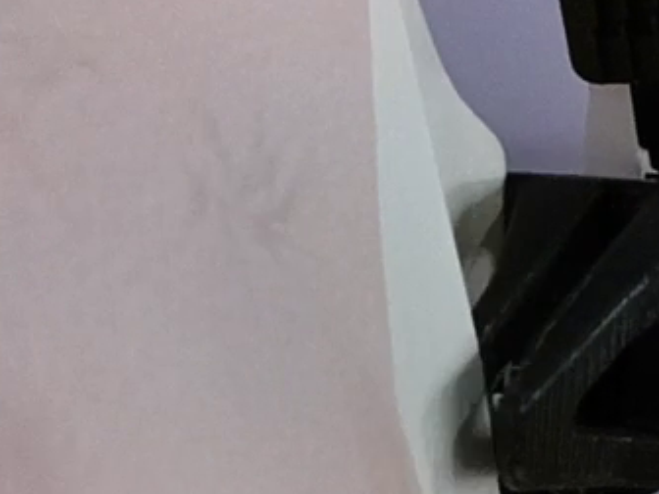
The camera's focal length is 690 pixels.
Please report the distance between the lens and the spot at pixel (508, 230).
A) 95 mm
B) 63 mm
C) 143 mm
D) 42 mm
C

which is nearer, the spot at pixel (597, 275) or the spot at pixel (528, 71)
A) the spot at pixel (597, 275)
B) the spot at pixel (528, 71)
A

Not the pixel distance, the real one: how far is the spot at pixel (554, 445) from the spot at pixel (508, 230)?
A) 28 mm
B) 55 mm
B

